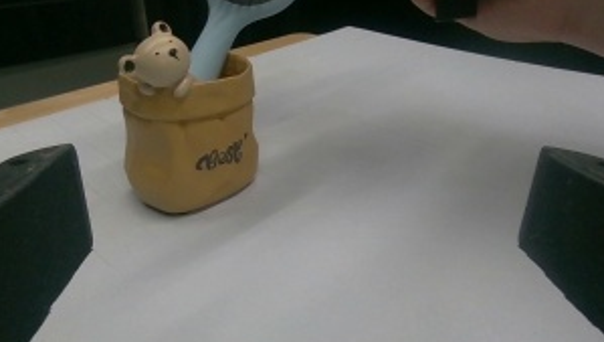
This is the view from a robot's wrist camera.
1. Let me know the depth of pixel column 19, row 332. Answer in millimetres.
roughly 63 millimetres
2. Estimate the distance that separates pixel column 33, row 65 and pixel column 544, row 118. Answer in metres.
roughly 1.668 metres
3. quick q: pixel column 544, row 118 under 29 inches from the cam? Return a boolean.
true
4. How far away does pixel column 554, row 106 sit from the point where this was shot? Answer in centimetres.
roughly 42.5 centimetres
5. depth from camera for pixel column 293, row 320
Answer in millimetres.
roughly 193 millimetres
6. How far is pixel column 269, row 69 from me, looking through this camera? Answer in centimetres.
roughly 51.0 centimetres
